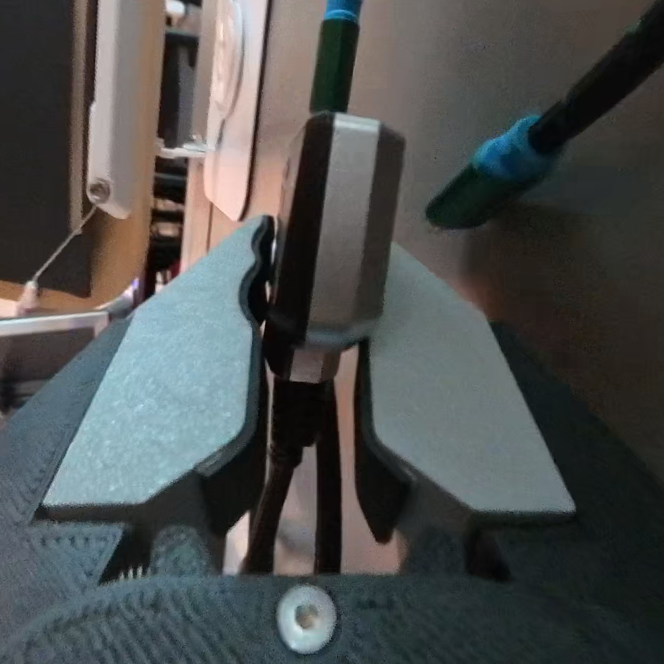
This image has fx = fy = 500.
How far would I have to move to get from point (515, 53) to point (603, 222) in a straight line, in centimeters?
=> Approx. 4.9 cm
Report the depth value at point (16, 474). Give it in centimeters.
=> Approx. 6.9 cm
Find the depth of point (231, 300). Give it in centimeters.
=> Approx. 9.7 cm
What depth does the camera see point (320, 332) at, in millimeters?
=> Approx. 82 mm
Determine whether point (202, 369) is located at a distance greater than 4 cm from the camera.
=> Yes
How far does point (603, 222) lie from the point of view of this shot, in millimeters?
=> Approx. 96 mm
